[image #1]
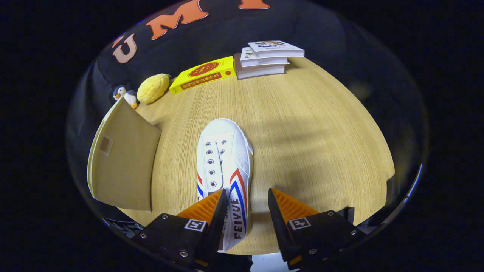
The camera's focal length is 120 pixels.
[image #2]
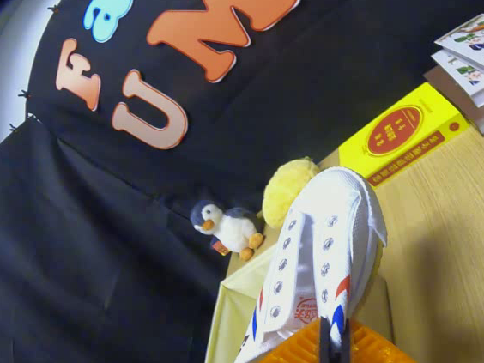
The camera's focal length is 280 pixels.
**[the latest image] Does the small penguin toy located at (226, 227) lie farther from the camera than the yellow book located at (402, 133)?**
yes

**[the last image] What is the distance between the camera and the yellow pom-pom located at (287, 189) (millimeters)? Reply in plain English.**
The estimated depth of the yellow pom-pom located at (287, 189) from the camera is 557 mm.

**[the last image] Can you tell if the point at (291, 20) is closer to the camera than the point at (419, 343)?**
no

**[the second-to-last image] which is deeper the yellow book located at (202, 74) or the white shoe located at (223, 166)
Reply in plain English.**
Looking at the yellow book located at (202, 74) and the white shoe located at (223, 166), the one further back is the yellow book.

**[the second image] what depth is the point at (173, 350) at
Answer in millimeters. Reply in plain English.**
The point at (173, 350) has a depth from the camera of 925 mm.

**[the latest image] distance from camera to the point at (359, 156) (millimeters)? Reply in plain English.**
From the lens, the point at (359, 156) is about 515 mm away.

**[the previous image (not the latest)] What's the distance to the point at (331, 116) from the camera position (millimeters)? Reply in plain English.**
The distance between the lens and the point at (331, 116) is 214 mm.

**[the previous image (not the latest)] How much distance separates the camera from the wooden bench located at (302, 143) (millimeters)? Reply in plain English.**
Seen from the camera, the wooden bench located at (302, 143) lies at a depth of 194 mm.

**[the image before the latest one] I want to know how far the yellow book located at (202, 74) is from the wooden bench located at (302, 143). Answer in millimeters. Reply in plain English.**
The direct distance between the yellow book located at (202, 74) and the wooden bench located at (302, 143) works out to 400 mm.

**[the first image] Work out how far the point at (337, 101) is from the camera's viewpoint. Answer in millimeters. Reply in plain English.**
The image puts the point at (337, 101) at a depth of 234 mm.

